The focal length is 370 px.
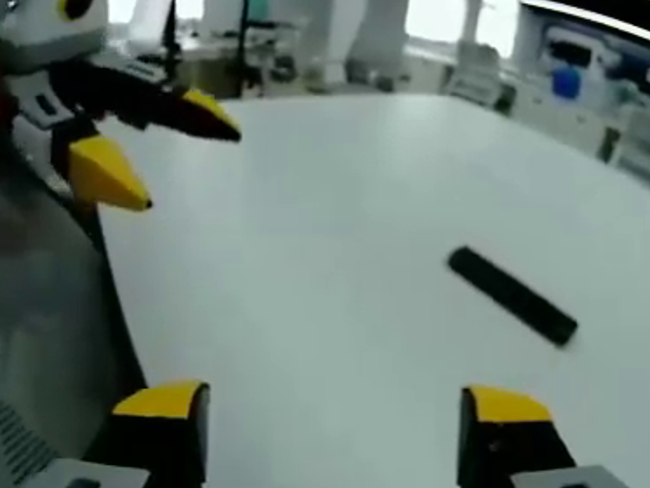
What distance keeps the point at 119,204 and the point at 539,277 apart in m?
0.40

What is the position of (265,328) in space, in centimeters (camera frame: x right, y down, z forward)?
(-4.4, 6.4, 27.0)

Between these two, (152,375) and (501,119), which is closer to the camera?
(152,375)

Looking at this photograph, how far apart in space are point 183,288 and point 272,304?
0.250ft

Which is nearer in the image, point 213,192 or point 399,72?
point 213,192

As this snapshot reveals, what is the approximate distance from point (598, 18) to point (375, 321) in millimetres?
5527

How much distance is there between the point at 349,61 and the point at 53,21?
98.67 inches

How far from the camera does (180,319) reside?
0.864ft

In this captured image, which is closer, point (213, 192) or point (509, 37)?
point (213, 192)

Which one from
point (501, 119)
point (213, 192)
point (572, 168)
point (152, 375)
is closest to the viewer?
point (152, 375)

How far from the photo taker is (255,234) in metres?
0.37

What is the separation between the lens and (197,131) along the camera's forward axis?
0.22 metres

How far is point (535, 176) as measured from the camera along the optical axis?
0.62 meters

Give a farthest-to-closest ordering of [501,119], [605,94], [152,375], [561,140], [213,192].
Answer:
[605,94], [561,140], [501,119], [213,192], [152,375]

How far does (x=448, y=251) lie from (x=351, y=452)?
250 millimetres

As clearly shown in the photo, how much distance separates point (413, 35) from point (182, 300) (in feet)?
15.20

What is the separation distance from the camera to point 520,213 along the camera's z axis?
481 millimetres

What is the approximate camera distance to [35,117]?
137 mm

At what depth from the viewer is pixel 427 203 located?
47.1cm

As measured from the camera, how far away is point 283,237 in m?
0.37

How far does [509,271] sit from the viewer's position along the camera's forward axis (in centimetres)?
36.3

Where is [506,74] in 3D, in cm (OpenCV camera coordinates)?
(156.5, -142.5, 263.6)

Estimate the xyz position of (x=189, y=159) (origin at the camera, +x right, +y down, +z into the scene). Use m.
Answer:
(-0.199, -0.120, 0.500)
